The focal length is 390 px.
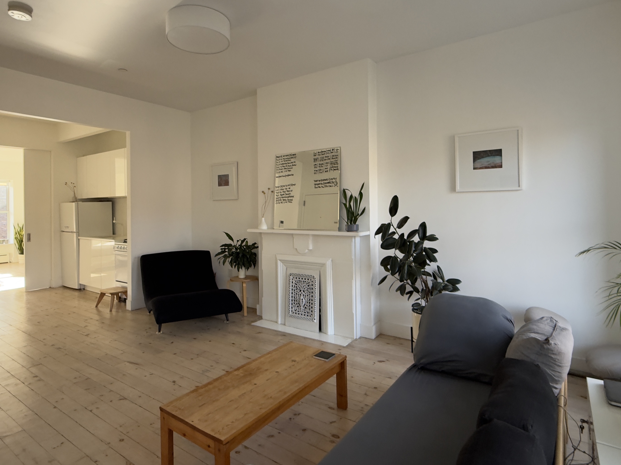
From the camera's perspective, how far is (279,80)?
173 inches

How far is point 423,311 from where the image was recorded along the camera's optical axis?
290cm

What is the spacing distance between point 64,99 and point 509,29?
188 inches

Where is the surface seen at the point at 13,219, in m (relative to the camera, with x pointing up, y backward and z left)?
(0.36, -9.56, 7.45)

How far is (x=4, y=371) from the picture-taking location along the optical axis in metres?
3.33

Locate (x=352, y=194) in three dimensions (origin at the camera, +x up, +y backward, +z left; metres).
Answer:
(0.41, -4.02, -0.43)

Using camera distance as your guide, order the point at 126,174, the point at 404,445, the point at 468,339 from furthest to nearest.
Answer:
the point at 126,174 → the point at 468,339 → the point at 404,445

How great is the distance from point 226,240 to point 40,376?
9.04 feet

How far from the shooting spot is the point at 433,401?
1.99 m

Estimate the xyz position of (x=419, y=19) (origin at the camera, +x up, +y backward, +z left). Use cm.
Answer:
(174, -305, -88)

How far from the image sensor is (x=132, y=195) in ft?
16.9

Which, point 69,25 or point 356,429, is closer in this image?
point 356,429

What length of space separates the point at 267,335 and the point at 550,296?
2692mm

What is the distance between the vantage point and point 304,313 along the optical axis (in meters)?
4.38

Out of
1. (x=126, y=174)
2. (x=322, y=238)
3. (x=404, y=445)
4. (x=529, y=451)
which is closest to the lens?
(x=529, y=451)

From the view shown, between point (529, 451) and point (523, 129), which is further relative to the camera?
point (523, 129)

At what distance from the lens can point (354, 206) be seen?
13.0 feet

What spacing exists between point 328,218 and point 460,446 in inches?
107

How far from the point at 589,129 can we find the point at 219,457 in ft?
11.2

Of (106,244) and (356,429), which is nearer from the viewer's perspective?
(356,429)

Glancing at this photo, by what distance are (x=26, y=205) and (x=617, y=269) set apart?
7793 mm

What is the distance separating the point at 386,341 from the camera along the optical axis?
4.02 m

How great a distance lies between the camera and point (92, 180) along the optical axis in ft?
21.2
